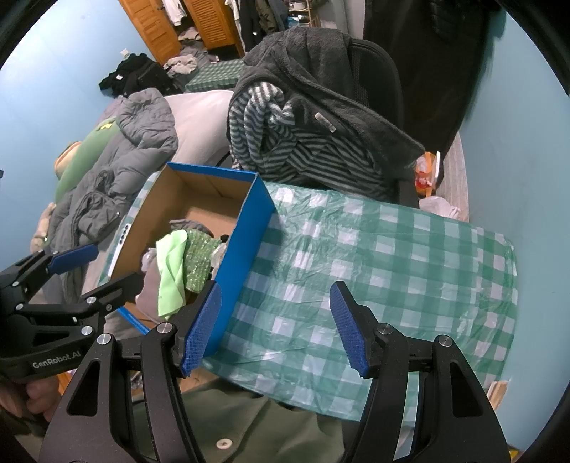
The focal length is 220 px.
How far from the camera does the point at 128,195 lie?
0.88 m

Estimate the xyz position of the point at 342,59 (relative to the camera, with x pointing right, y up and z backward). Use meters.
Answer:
(0.152, 0.394, -0.377)

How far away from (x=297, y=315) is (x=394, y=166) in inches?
15.92

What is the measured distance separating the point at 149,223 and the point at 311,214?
1.087ft

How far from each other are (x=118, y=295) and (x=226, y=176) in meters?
0.29

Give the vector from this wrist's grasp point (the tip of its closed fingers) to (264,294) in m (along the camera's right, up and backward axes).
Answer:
(-0.022, -0.074, -0.241)

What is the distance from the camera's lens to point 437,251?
0.32 m

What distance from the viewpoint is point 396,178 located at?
48.5cm

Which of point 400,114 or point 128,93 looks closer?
point 400,114

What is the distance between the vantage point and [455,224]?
1.074ft

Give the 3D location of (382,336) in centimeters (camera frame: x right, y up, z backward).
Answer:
(4.4, -4.4, -7.6)

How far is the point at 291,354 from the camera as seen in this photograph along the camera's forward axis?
0.32m

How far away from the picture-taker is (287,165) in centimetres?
63.1

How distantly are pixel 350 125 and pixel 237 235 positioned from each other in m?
0.36

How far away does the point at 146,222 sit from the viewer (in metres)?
0.40

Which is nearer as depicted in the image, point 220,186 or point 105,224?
point 220,186

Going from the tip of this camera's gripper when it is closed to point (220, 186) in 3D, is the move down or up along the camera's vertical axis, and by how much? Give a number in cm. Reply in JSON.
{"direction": "up", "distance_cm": 12.4}

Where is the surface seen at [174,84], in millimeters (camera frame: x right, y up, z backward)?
(-968, 1397, -1600)

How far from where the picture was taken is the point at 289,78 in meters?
0.43

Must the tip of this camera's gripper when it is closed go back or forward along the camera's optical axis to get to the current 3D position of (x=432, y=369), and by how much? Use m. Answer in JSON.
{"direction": "back", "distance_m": 0.070}

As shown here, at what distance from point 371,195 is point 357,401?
537mm

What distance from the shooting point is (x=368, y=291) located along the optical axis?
0.33 metres

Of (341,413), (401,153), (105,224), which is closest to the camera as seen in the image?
(341,413)

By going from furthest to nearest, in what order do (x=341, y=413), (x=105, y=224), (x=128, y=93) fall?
(x=128, y=93) → (x=105, y=224) → (x=341, y=413)

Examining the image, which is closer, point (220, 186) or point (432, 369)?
point (432, 369)

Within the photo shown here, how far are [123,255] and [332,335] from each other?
1.347 feet

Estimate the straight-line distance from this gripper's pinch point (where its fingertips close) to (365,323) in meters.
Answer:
0.06
